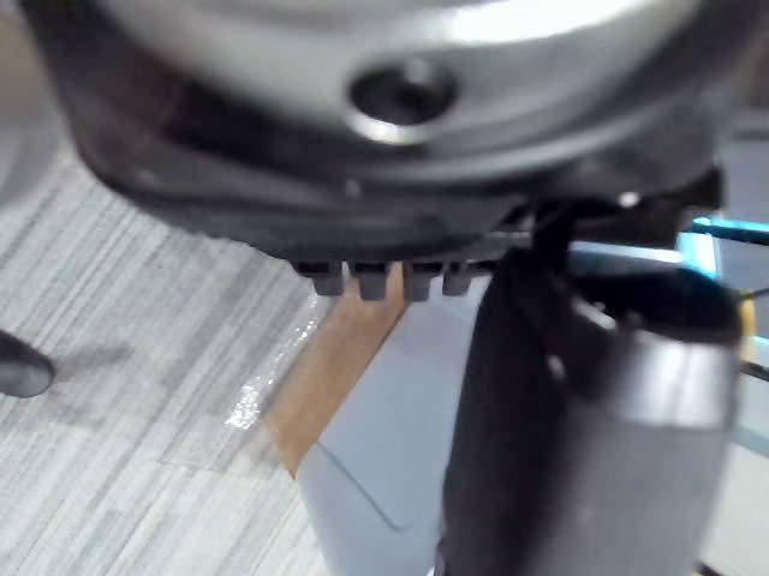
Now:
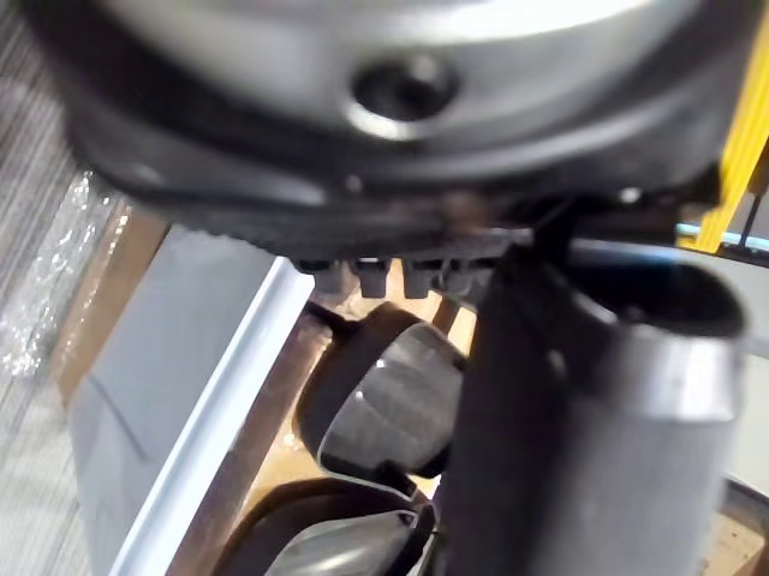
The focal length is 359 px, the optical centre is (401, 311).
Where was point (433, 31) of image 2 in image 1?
moved
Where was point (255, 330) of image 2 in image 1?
hidden
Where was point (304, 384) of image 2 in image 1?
hidden
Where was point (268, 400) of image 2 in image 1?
hidden
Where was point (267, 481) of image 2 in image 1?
hidden
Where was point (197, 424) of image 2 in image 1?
hidden
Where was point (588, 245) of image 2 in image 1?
moved
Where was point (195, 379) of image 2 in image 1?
hidden
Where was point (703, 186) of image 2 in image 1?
on the gripper
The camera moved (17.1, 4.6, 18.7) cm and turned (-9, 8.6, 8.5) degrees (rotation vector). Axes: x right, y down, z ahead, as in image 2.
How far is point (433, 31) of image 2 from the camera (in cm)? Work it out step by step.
Match in image 1: it moved, so can't triangulate
Depth by eye: about 3.9 cm
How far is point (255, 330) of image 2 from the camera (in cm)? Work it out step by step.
Match in image 1: hidden, so can't triangulate
Depth by eye: about 26.4 cm
